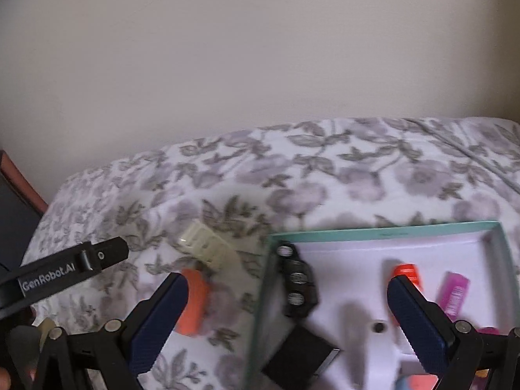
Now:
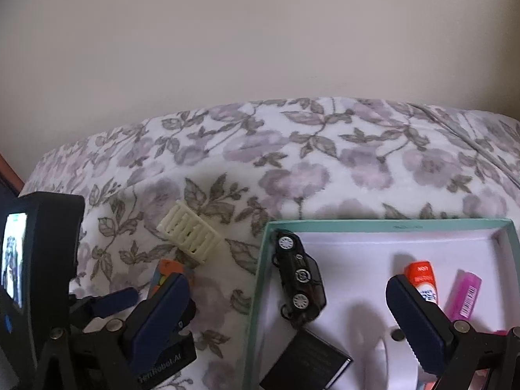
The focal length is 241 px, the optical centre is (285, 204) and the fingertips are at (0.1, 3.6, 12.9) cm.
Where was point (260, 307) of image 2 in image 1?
[263, 307]
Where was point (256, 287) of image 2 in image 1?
[261, 290]
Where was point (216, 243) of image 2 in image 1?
[229, 254]
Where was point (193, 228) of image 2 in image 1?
[209, 242]
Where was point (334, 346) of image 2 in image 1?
[326, 338]
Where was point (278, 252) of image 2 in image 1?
[280, 260]
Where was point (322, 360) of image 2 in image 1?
[314, 351]
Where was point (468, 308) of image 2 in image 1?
[454, 307]
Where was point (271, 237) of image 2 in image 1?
[274, 247]
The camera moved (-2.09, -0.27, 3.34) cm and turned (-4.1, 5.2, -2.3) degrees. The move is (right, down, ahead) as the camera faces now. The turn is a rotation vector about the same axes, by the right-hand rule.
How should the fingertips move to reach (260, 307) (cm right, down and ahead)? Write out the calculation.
In image 1: (263, 307)
Lens distortion: small
Corrected for the turn = (263, 307) rotated by (4.1, -5.2, 2.3) degrees = (238, 287)
Disparity in x = 238 - 260 = -22 px
Pixels from centre = 238 - 285 = -47 px
Depth = (focal length * move right - pixels from centre * move ahead) / disparity = (241 * (-2.09) - (-47) * 3.34) / (-22) = (-503.69 - (-156.98)) / (-22) = -346.71 / (-22) = 15.8 cm
Right of the camera: about -1.8 cm
Down from the camera: about 7.3 cm
Offset = (right, down, depth) - fingertips = (-1.8, 7.3, 15.8) - (0.1, 3.6, 12.9) = (-1.9, 3.7, 2.9) cm
Would the fingertips close on that exact spot? no
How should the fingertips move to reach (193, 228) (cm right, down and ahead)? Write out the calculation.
In image 1: (209, 242)
Lens distortion: small
Corrected for the turn = (209, 242) rotated by (4.1, -5.2, 2.3) degrees = (184, 222)
Disparity in x = 184 - 193 = -9 px, too small to triangulate
Depth by eye: about 18.9 cm
Right of the camera: about -7.6 cm
Down from the camera: about 2.0 cm
Offset = (right, down, depth) - fingertips = (-7.6, 2.0, 18.9) - (0.1, 3.6, 12.9) = (-7.7, -1.6, 6.0) cm
Would the fingertips close on that exact spot? no
